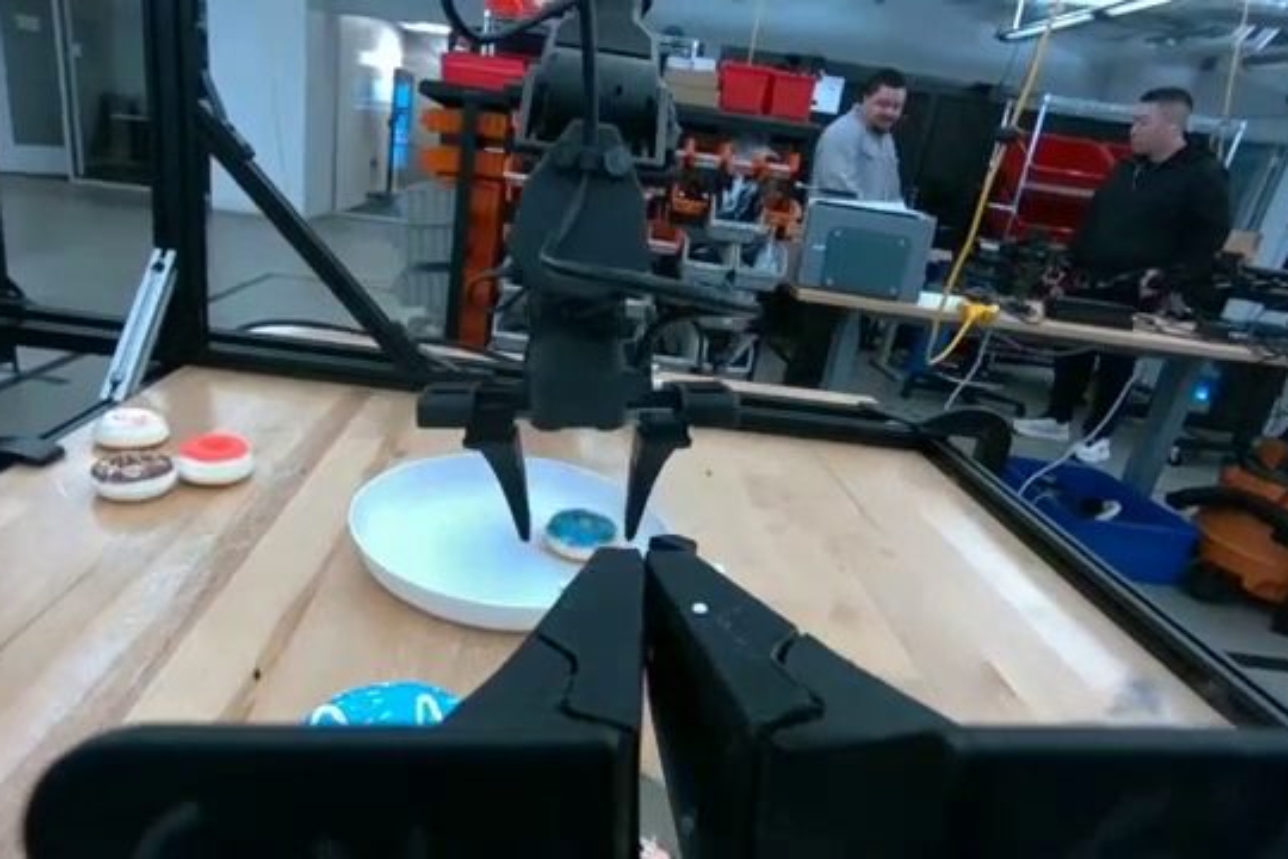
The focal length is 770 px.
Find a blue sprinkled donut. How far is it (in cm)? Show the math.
Location: (578, 528)
Edge pixels: (545, 534), (618, 534)
Size in pixels = 618 - 545 = 73 px
Actual size ≈ 4.7 cm
Depth = focal length * actual size / size in pixels = 770 * 4.7 / 73 = 49.6 cm
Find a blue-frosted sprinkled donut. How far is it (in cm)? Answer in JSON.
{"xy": [382, 705], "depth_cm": 27.7}
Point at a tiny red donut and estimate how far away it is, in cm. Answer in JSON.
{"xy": [218, 445], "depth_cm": 52.4}
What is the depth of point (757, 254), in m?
2.151
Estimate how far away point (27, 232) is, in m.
3.780
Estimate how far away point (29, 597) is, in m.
0.380
